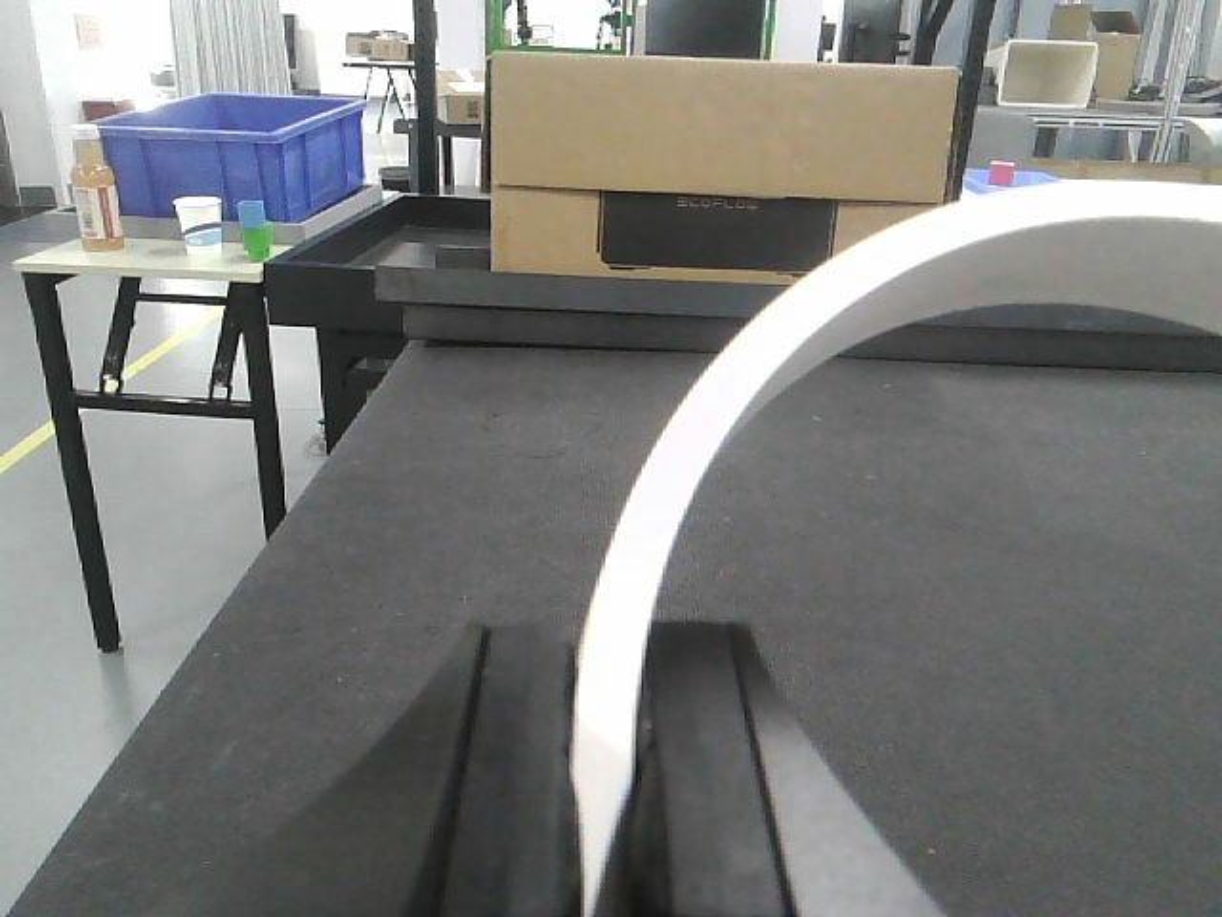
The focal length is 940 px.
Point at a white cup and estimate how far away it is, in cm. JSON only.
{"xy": [199, 222], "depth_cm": 152.0}
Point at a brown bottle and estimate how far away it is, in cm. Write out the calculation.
Position in the image: (96, 190)
Endpoints: (85, 124), (103, 249)
Size in the image = sqrt((103 - 85)^2 + (249 - 124)^2) = 126 px
True size: about 22.0 cm
Distance from the camera = focal length * true size / size in the image = 940 * 22.0 / 126 = 164.1 cm
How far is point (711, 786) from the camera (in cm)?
7.6
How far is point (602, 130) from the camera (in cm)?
94.6
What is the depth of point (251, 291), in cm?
143.3
